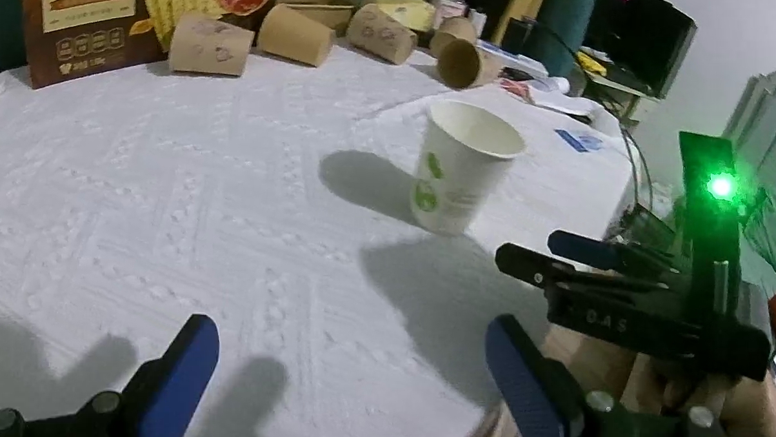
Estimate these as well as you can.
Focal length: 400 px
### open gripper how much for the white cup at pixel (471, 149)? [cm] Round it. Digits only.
5

